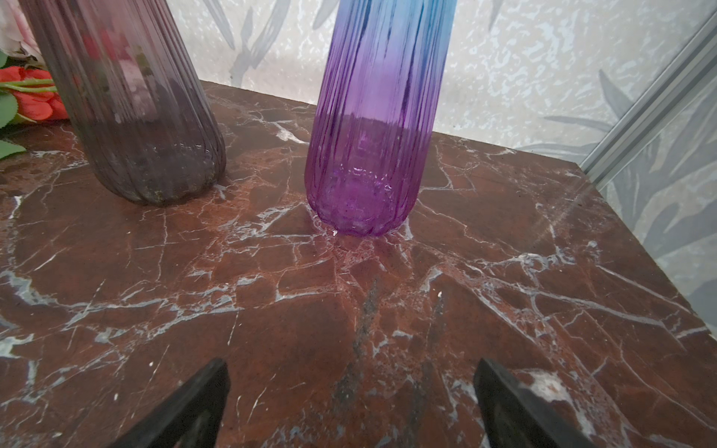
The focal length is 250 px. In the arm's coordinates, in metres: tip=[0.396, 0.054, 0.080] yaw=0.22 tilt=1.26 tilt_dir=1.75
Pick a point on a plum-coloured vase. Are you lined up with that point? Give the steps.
Plum-coloured vase: pixel (392, 36)
Spot straight below the gripper: (330, 414)
Error right in the picture ≈ 0.017 m
Error up in the picture ≈ 0.143 m
Picture right, in the arm's axes = (cos(yaw), sin(yaw)) = (cos(0.22), sin(0.22)) = (0.976, 0.218)
Picture up, in the arm's axes = (-sin(yaw), cos(yaw)) = (-0.218, 0.976)
Move = error right * picture right + error up * picture up = 0.017 * (0.976, 0.218) + 0.143 * (-0.218, 0.976) = (-0.015, 0.143) m
Target = tip + move = (0.396, 0.054) + (-0.015, 0.143) = (0.381, 0.197) m
Length of the move = sqrt((-0.015)^2 + 0.143^2) = 0.144 m
Lined up (within 0.02 m)? 0.144 >= 0.02, so no
